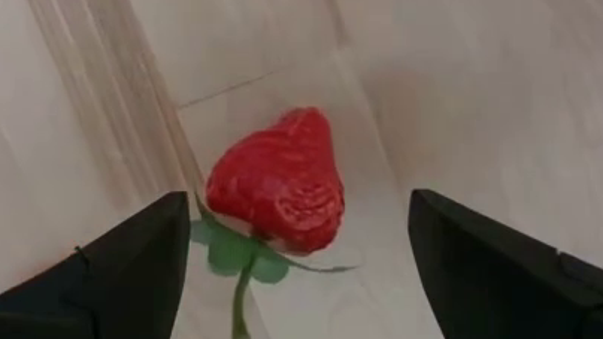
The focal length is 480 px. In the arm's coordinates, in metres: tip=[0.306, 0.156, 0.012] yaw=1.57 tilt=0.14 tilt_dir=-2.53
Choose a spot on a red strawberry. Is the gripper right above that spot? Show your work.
Red strawberry: at (273, 187)
Going straight down, the gripper lands at: (297, 208)
Offset right in the picture ≈ -0.005 m
Offset up in the picture ≈ 0.009 m
Picture right, in the arm's axes = (cos(yaw), sin(yaw)) = (cos(1.57), sin(1.57)) = (0.001, 1.000)
Picture up, in the arm's axes = (-sin(yaw), cos(yaw)) = (-1.000, 0.001)
Move = offset right × picture right + offset up × picture up = -0.005 × (0.001, 1.000) + 0.009 × (-1.000, 0.001) = (-0.009, -0.005) m
New position = tip + move = (0.306, 0.156) + (-0.009, -0.005) = (0.297, 0.151) m
Distance to move = √((-0.009)² + (-0.005)²) = 0.010 m
Lined up (within 0.02 m)? 0.010 < 0.02, so yes
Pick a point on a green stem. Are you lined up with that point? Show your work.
Green stem: at (241, 333)
Going straight down, the gripper lands at: (297, 208)
Offset right in the picture ≈ -0.015 m
Offset up in the picture ≈ -0.048 m
Picture right, in the arm's axes = (cos(yaw), sin(yaw)) = (cos(1.57), sin(1.57)) = (0.001, 1.000)
Picture up, in the arm's axes = (-sin(yaw), cos(yaw)) = (-1.000, 0.001)
Move = offset right × picture right + offset up × picture up = -0.015 × (0.001, 1.000) + (-0.048) × (-1.000, 0.001) = (0.048, -0.015) m
New position = tip + move = (0.306, 0.156) + (0.048, -0.015) = (0.354, 0.141) m
Distance to move = √(0.048² + (-0.015)²) = 0.050 m
Lined up (within 0.02 m)? 0.050 ≥ 0.02, so no
